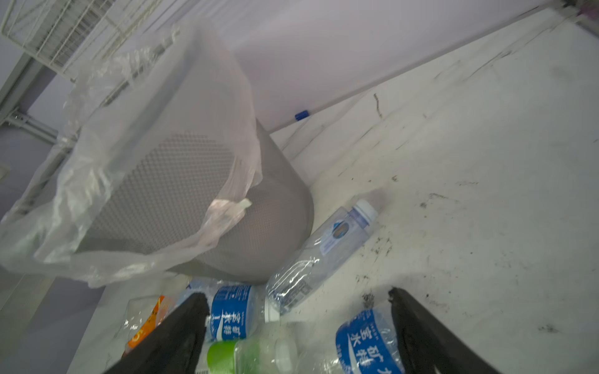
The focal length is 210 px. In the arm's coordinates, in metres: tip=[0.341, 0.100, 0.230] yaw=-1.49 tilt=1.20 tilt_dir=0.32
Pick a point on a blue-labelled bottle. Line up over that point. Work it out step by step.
Blue-labelled bottle: pixel (365, 343)
Spot straight below the gripper: (378, 328)
Offset right in the image: about -0.014 m
Offset up in the image: about -0.010 m
Image right, in the arm's axes = (cos(yaw), sin(yaw)) = (cos(-1.49), sin(-1.49)) = (0.081, -0.997)
Image up, in the arm's axes = (-sin(yaw), cos(yaw)) = (0.997, 0.081)
Move = offset right * image right + offset up * image up = -0.014 * (0.081, -0.997) + (-0.010) * (0.997, 0.081) = (-0.011, 0.013) m
Goal = tip + move = (0.341, 0.100) + (-0.011, 0.013) = (0.330, 0.113) m
Length of the move = sqrt((-0.011)^2 + 0.013^2) = 0.017 m
Lined up to begin with (within 0.02 m)? 0.017 < 0.02, so yes
